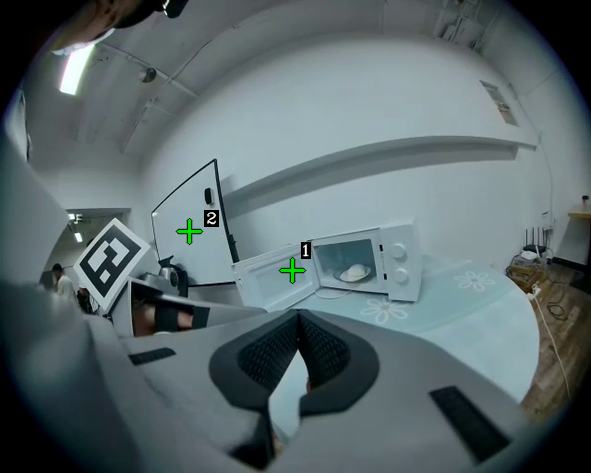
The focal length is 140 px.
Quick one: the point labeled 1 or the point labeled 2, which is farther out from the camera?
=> The point labeled 2.
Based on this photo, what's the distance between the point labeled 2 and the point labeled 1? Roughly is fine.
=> Approx. 98cm.
